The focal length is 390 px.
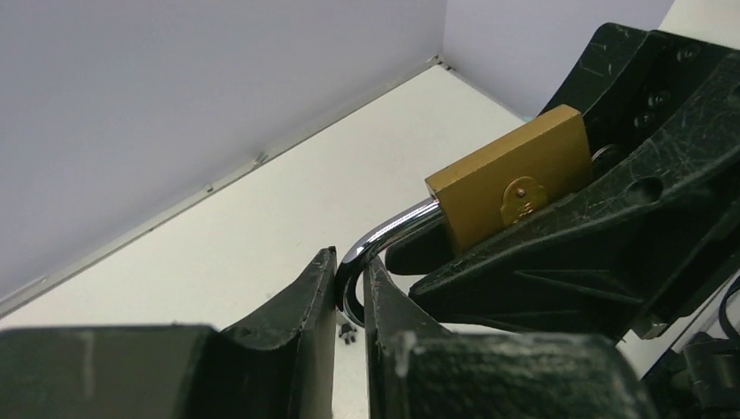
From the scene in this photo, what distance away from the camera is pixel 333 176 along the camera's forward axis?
76.9cm

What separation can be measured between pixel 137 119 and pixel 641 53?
676 mm

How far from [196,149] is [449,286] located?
70.5cm

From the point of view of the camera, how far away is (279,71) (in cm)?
72.0

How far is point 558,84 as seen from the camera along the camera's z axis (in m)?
0.758

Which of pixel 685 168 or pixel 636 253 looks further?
pixel 636 253

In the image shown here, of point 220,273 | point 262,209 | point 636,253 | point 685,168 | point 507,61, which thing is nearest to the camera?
point 685,168

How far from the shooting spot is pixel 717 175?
0.333 ft

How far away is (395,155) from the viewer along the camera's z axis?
787mm

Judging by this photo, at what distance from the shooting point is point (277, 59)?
69.9 centimetres

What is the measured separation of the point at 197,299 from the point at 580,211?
2.142ft

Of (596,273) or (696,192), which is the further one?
(596,273)

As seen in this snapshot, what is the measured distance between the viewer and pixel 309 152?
808 mm

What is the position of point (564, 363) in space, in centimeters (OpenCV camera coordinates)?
(1.6, 1.3, 3.1)

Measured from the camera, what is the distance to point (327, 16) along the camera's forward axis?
70.8 centimetres

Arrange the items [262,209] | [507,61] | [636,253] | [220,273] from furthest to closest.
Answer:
[507,61] → [262,209] → [220,273] → [636,253]

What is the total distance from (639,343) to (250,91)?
2.479 feet

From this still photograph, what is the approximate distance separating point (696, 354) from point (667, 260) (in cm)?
46.9

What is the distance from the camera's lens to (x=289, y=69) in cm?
72.9

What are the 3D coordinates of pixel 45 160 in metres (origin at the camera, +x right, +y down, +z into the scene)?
(-0.486, -0.072, 0.566)

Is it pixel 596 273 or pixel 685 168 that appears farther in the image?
pixel 596 273

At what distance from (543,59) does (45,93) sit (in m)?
0.828

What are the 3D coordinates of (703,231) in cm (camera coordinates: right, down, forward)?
(9.1, 0.6, 10.5)
